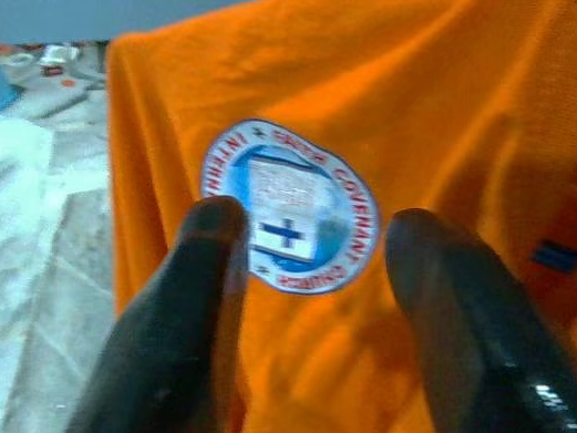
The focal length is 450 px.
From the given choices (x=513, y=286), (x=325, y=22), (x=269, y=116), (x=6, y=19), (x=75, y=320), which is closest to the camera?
(x=513, y=286)

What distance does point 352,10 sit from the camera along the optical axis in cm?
14.1

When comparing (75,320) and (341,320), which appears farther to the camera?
(75,320)

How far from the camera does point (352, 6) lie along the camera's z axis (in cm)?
14.0

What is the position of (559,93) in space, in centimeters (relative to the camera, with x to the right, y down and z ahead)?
(6.7, -3.0, 10.8)

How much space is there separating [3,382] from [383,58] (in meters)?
0.971

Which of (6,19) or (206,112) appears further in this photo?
(6,19)

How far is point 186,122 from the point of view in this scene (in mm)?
200

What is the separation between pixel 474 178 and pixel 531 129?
0.022m

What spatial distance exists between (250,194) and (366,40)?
0.274 feet

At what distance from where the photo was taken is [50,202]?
47.00 inches

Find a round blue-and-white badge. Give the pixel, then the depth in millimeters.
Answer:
(291, 209), 193 millimeters

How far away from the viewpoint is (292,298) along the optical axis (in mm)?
212

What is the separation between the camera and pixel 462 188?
13.6 centimetres

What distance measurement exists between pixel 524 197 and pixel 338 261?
0.086m

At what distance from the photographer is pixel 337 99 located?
159 millimetres

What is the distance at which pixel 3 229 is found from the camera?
1117mm

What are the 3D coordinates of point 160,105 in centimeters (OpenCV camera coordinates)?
(-6.0, -5.2, 20.7)
